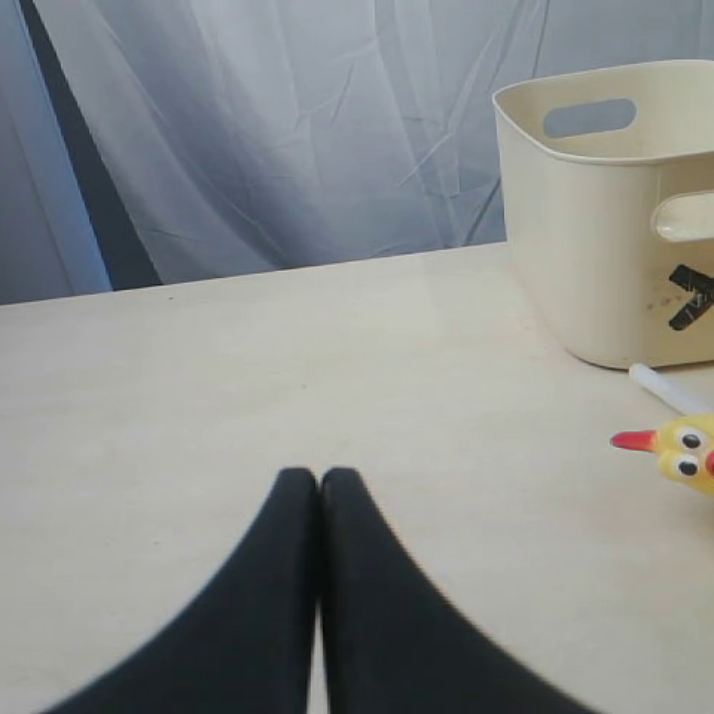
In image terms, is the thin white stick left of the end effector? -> no
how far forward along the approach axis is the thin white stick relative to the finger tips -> 313 mm
